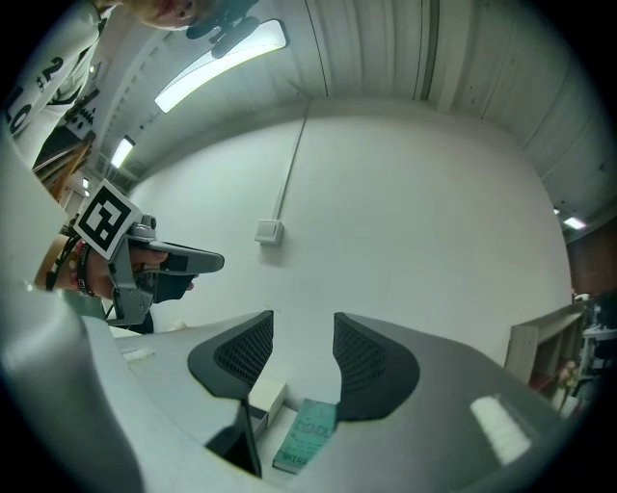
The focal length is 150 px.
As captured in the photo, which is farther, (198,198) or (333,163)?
(198,198)

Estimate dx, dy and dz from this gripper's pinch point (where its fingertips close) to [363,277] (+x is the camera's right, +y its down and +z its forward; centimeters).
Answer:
(18.5, 5.5, 31.3)

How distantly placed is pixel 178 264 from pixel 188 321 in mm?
620

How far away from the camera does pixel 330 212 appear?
1.699 ft

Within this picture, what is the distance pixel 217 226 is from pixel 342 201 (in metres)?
0.58

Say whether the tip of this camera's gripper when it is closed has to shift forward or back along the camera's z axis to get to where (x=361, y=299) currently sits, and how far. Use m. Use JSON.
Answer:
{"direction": "forward", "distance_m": 0.294}

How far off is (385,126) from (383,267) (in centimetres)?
77.1

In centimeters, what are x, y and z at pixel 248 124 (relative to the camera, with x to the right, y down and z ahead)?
(-47.4, -97.8, 97.0)

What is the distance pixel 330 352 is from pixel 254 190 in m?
0.72

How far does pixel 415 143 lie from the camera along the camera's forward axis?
0.54 metres

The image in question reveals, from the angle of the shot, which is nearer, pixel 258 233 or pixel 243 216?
pixel 258 233

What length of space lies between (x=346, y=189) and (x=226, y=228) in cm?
54.6

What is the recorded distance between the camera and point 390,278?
39.9 centimetres

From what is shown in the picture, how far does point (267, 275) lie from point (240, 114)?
1.55 m

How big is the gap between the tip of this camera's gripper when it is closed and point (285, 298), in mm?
375

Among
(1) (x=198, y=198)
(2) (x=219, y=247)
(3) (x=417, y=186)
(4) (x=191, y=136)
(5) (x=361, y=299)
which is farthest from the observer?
(4) (x=191, y=136)

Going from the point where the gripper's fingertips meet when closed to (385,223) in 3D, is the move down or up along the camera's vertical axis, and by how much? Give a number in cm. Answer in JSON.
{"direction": "up", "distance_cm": 11.6}

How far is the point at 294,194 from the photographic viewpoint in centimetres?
58.2

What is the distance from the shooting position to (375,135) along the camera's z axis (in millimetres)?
607

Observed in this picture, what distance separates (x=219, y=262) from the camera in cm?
19.3

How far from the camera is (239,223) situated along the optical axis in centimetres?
60.4

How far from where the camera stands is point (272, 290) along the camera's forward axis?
47.4 cm

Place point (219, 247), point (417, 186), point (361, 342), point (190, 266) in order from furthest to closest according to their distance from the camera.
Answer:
point (219, 247) → point (417, 186) → point (190, 266) → point (361, 342)

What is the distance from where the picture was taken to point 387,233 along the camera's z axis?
44.5cm

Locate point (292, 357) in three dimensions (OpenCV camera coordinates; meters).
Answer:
(-0.040, 0.361, 0.384)

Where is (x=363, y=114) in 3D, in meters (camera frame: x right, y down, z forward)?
(0.363, -0.797, 0.695)

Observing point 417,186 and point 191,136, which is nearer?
point 417,186
